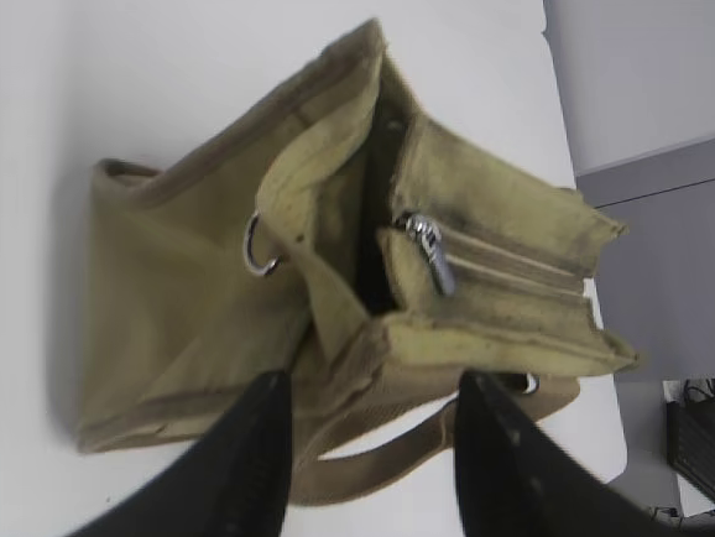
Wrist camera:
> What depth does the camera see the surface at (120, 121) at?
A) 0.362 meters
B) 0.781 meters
A
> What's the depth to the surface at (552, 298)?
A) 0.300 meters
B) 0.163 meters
A
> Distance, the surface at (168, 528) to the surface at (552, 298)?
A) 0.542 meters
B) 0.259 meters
B
